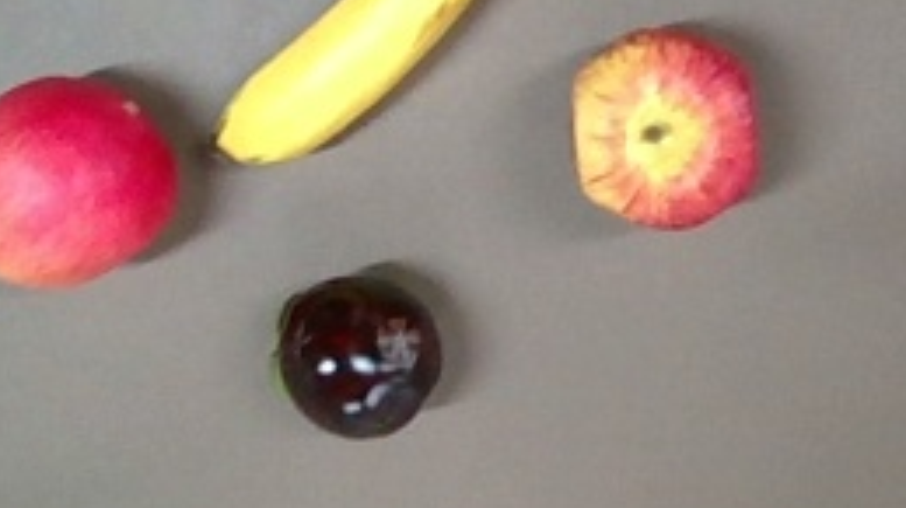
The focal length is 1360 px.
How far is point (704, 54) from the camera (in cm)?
46.1
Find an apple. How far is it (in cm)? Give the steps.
Position in the image: (662, 103)
Edges: (666, 29), (666, 229)
Size in the image = 229 - 29 = 200 px
Physical size: about 6.8 cm
Depth = focal length * physical size / size in the image = 1360 * 6.8 / 200 = 46.2 cm
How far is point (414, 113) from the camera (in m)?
0.524
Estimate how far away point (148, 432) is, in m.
0.556
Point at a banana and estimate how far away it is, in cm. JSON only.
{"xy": [383, 26], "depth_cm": 48.2}
